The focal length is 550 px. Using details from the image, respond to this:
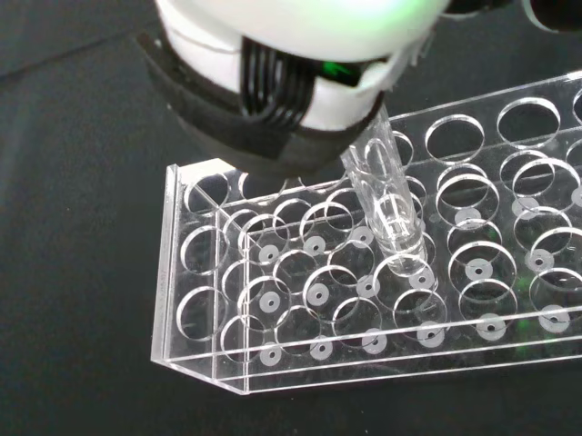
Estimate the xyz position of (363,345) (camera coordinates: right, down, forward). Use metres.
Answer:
(0.031, 0.056, 0.244)

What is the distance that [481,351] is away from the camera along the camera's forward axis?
229 millimetres

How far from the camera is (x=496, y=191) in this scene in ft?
0.826

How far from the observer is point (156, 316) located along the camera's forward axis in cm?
20.1

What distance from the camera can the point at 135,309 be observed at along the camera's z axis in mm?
297

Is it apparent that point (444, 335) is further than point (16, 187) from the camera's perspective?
No

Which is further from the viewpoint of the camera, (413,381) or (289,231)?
(289,231)

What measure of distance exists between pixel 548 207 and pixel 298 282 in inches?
4.56

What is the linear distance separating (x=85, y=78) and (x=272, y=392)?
0.267 m

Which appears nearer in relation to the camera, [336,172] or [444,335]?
[444,335]

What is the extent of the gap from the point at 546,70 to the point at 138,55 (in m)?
0.258

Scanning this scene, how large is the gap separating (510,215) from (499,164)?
25 mm

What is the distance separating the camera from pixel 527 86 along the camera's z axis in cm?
19.5

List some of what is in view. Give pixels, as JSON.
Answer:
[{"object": "test tube", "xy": [387, 195]}]

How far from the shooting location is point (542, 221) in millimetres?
241

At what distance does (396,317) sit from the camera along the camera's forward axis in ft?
0.801

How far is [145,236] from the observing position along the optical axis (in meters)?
0.316

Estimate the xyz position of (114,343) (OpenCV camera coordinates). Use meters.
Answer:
(-0.093, 0.065, 0.292)
